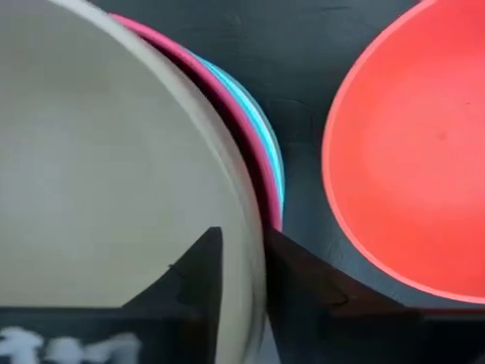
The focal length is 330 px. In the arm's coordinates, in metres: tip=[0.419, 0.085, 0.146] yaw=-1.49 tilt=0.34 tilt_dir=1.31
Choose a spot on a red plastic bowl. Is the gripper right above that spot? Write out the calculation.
Red plastic bowl: at (426, 141)
Where the gripper would land: (284, 162)
Offset right in the image ~ 0.086 m
Offset up in the image ~ 0.022 m
Image right, in the arm's axes = (cos(yaw), sin(yaw)) = (cos(-1.49), sin(-1.49)) = (0.081, -0.997)
Image up, in the arm's axes = (-sin(yaw), cos(yaw)) = (0.997, 0.081)
Move = offset right * image right + offset up * image up = 0.086 * (0.081, -0.997) + 0.022 * (0.997, 0.081) = (0.029, -0.084) m
Goal = tip + move = (0.419, 0.085) + (0.029, -0.084) = (0.448, 0.001) m
Length of the move = sqrt(0.029**2 + (-0.084)**2) = 0.089 m
Lined up (within 0.02 m)? 0.089 >= 0.02, so no
